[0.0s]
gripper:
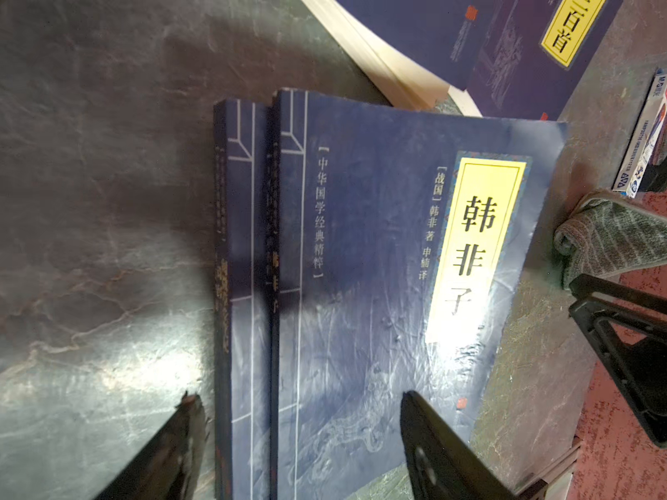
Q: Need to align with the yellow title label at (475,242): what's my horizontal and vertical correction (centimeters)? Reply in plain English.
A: Needs 8.3 centimetres to the right and 2.9 centimetres up to point at the yellow title label at (475,242).
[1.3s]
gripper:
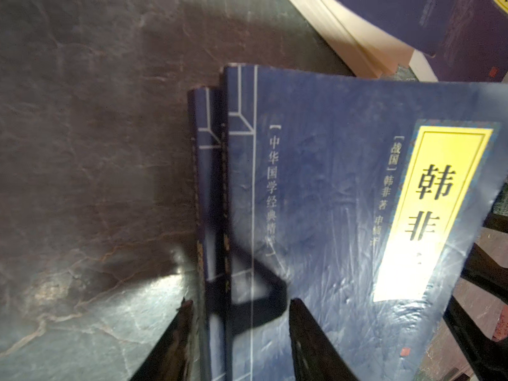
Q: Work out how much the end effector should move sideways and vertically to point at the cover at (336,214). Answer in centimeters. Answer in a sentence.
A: That's 4.3 centimetres to the right and 3.3 centimetres up.
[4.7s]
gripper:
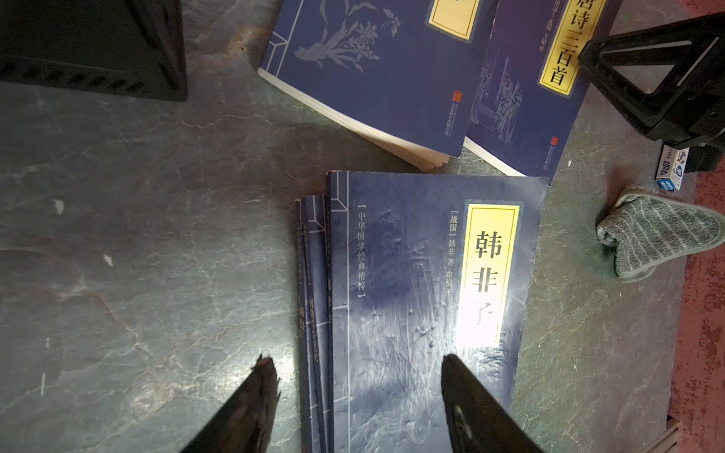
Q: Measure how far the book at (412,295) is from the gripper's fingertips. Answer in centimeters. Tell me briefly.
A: approx 6.8 centimetres
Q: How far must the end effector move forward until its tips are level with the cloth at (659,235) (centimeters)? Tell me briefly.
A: 21.6 centimetres ahead.
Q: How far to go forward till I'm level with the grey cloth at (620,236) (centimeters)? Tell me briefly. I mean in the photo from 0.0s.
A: 23.3 centimetres or so.
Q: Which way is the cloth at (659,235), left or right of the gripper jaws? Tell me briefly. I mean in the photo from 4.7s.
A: Looks like right.
